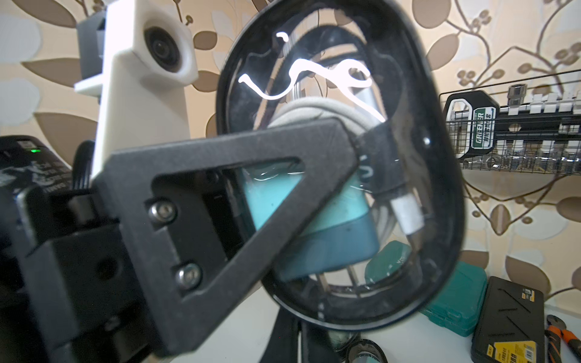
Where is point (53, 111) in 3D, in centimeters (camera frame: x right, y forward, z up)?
(-44.1, 37.0, 11.2)

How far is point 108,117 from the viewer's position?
3.63 inches

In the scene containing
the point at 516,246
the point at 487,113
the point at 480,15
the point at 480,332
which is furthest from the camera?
the point at 516,246

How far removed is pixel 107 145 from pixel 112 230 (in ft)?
0.142

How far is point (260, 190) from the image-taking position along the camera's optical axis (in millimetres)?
73

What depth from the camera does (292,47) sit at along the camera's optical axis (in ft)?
0.243

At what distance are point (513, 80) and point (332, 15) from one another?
1.963 feet

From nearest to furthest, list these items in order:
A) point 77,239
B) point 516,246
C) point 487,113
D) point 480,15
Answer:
1. point 77,239
2. point 487,113
3. point 480,15
4. point 516,246

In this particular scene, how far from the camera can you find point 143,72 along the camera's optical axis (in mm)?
102

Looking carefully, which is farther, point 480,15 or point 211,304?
point 480,15

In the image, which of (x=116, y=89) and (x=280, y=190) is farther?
(x=116, y=89)

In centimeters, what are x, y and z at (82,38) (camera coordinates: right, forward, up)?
(-11.1, 10.6, 6.8)

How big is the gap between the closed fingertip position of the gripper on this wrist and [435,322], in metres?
0.542

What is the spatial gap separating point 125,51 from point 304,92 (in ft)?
0.287

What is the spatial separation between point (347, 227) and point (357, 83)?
0.149 ft

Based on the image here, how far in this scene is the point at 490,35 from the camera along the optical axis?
44.0 centimetres

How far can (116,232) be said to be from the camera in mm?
69

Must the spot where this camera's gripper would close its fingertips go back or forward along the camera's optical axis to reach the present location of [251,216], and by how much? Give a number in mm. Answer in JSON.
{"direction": "back", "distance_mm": 20}

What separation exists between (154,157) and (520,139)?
513 mm

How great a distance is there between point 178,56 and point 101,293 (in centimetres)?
11.1

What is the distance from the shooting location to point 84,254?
6.1 cm

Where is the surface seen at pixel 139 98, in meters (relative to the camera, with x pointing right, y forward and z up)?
(-0.080, 0.104, 0.038)

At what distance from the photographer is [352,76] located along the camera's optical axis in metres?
0.070

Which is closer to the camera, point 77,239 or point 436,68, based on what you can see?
point 77,239

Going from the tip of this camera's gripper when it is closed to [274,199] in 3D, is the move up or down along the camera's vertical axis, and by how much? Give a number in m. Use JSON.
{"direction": "up", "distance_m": 0.044}

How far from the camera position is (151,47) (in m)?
0.102

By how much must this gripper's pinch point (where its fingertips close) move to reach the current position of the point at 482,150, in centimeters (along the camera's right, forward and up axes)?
(35.2, 28.8, 9.8)
